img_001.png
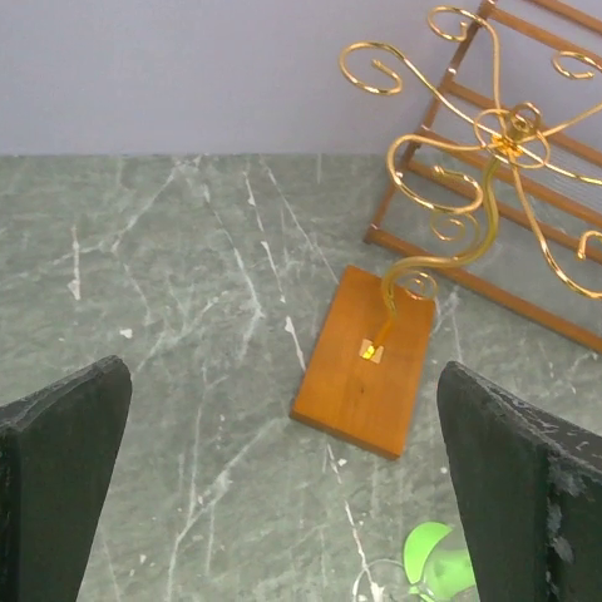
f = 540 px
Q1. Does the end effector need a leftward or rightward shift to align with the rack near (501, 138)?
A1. Right.

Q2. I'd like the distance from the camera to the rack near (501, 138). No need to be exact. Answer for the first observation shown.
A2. Approximately 37 centimetres.

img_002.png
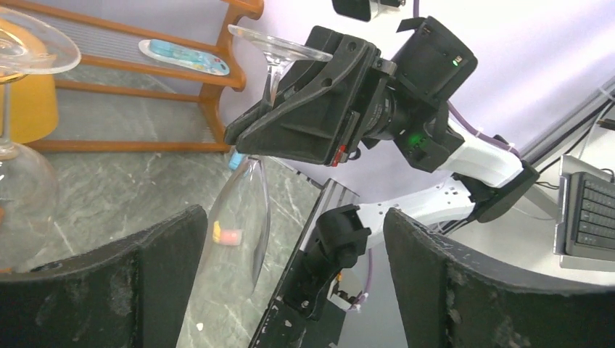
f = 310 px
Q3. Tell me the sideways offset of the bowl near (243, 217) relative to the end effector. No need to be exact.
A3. Left 4 centimetres.

